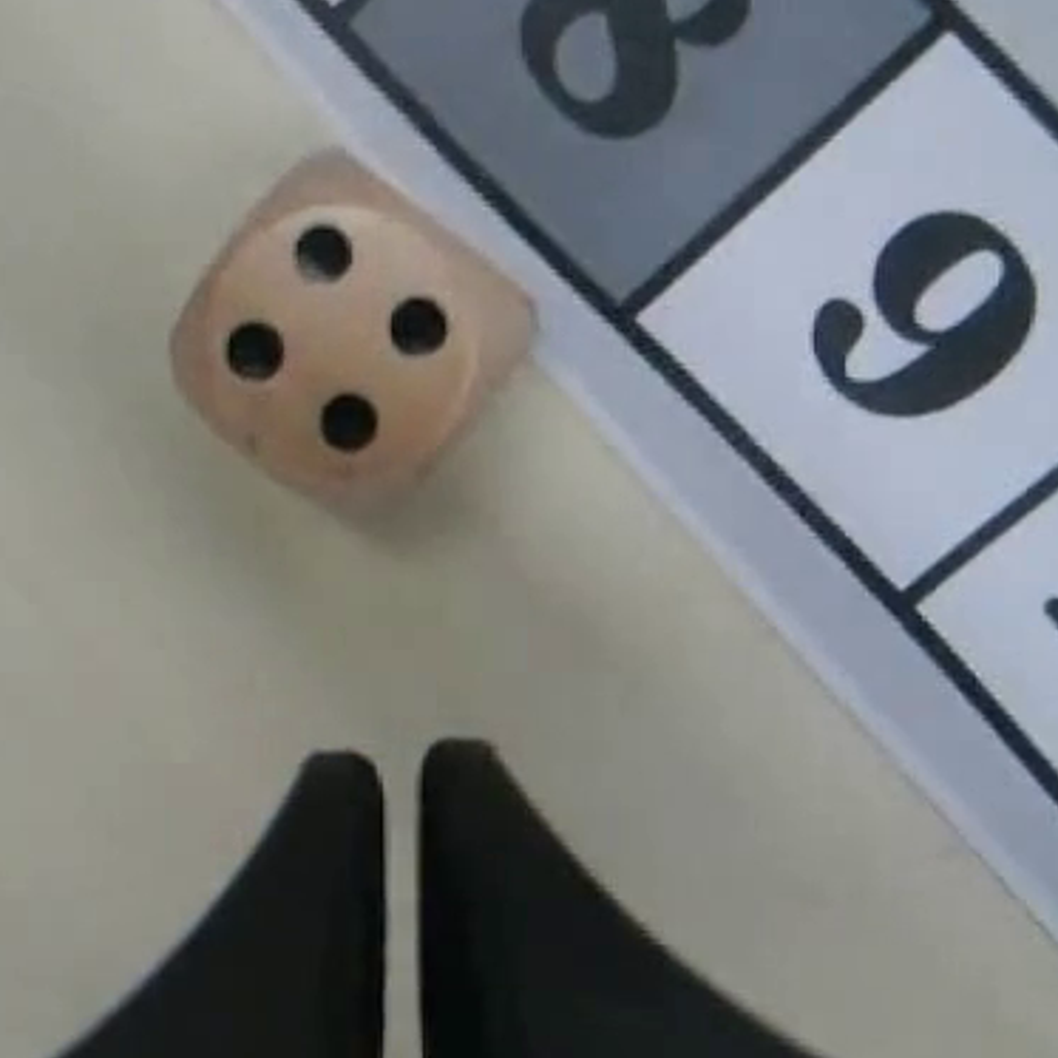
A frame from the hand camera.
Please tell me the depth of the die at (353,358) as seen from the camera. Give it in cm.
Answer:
approx. 13.6cm
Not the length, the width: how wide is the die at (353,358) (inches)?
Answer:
approx. 1.2in
